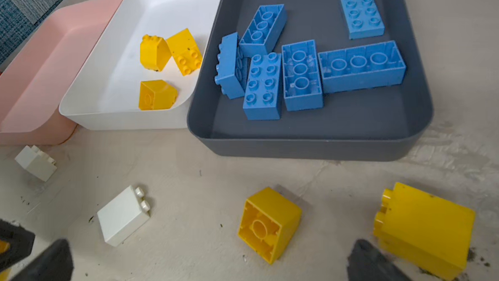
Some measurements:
Measured from the camera, is the yellow lego at (422, 227) farther or closer than the white lego at (121, 216)? closer
Toward which side of the frame must the white tray at (172, 2) be moved to get to the yellow lego at (422, 227)? Say left or right. right
To back off from the white lego at (121, 216), should the gripper slide right or left? right
